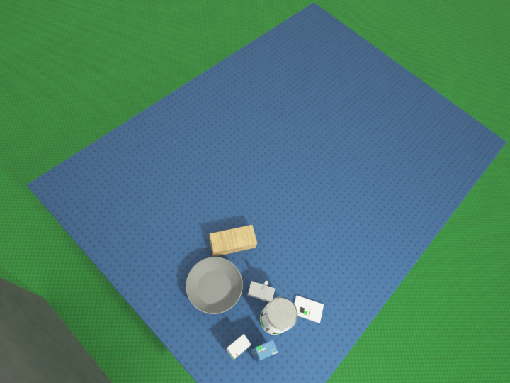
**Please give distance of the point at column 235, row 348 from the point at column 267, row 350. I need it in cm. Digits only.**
7

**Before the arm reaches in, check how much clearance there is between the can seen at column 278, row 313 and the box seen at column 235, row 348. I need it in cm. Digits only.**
5

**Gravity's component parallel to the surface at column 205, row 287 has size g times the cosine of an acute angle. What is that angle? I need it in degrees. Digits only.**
90

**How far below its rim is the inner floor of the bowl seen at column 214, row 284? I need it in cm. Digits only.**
3

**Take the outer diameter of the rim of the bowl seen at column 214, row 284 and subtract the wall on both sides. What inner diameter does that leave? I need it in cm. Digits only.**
14

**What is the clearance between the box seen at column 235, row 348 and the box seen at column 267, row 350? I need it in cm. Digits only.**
1

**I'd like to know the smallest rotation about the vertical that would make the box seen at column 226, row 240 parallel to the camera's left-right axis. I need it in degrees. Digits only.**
15

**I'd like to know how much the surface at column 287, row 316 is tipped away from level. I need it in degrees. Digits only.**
0

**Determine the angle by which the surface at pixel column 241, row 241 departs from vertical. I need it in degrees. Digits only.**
90

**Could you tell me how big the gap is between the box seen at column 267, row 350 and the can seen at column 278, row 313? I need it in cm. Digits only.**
2

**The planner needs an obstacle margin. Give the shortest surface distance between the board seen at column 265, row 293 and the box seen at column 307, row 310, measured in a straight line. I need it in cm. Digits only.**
6

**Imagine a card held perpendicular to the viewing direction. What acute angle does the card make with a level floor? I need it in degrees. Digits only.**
27

